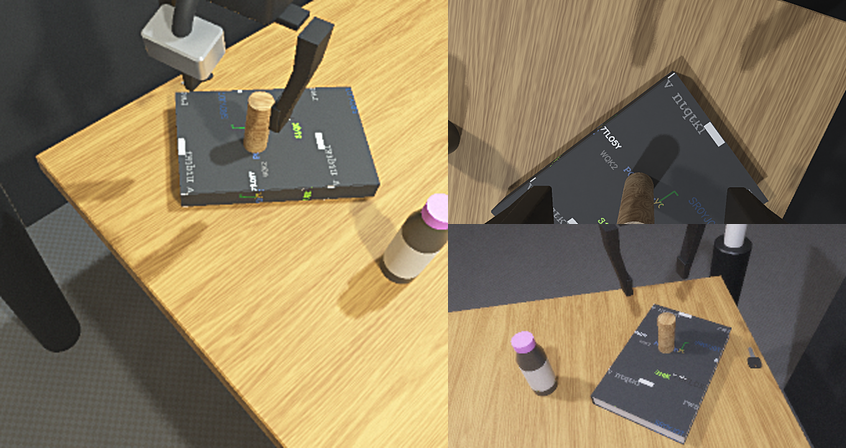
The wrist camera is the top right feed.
<question>In the actual world, pixel <843, 85> is how far from the book located at <652, 148> in m? Tell me briefly.</question>
<answer>0.196 m</answer>
<question>How far is pixel <715, 183> to the cylinder located at <637, 200> in m? Tell me briefly.</question>
<answer>I'd say 0.087 m.</answer>
<question>Find the depth of pixel <741, 99>. Answer in m. Tell me briefly.</question>
<answer>Depth: 0.238 m.</answer>
